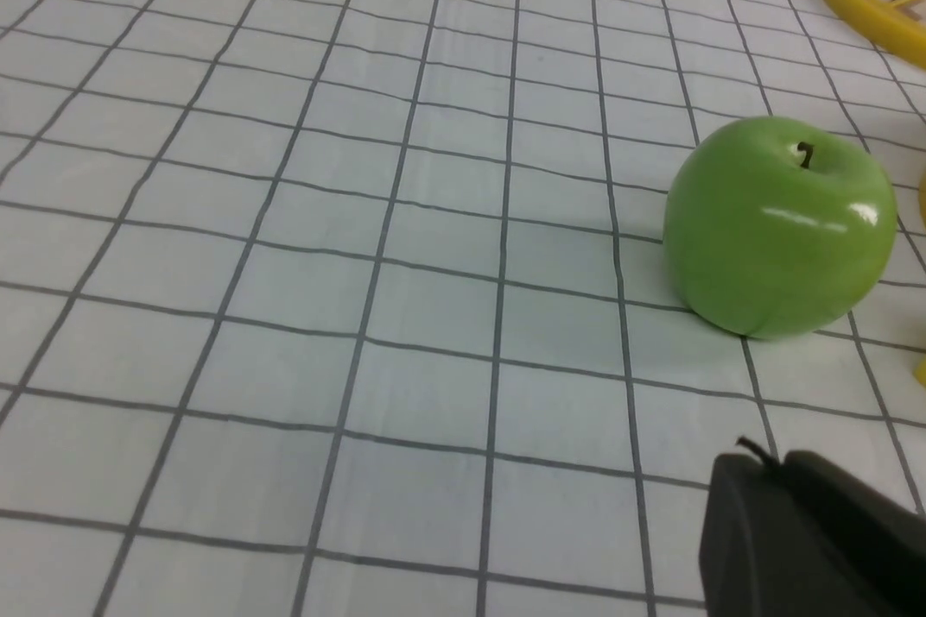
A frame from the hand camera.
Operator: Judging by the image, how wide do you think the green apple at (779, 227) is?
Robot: ~3.0 inches
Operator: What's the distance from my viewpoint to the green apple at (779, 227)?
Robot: ~10.3 inches
